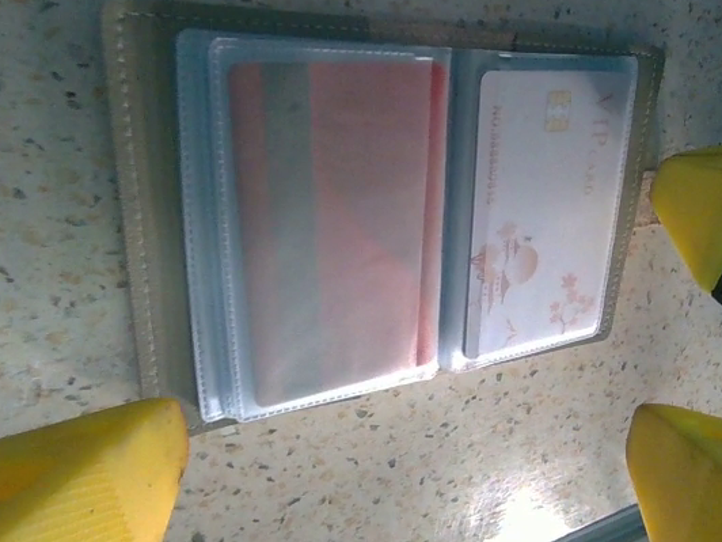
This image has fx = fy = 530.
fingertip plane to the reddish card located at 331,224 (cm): 5
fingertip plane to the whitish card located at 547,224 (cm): 8
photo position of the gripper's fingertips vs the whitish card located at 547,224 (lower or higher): lower
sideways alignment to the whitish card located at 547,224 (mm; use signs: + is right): +43
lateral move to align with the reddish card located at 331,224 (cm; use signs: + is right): -2
